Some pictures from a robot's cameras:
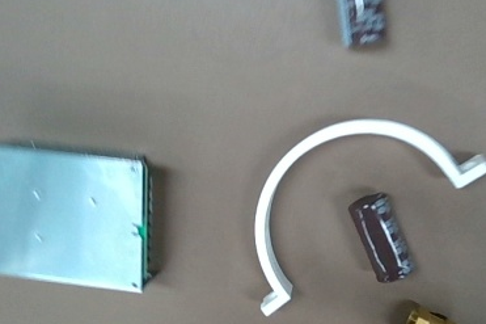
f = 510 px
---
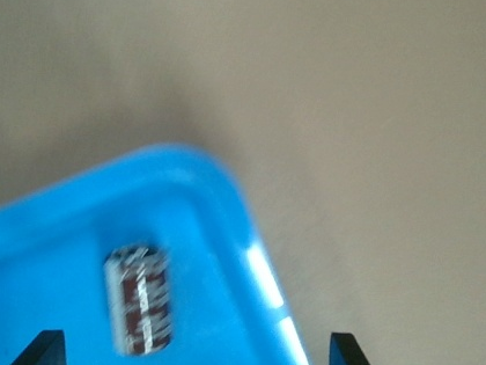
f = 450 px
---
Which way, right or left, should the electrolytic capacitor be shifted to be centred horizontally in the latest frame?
right

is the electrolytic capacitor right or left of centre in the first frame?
right

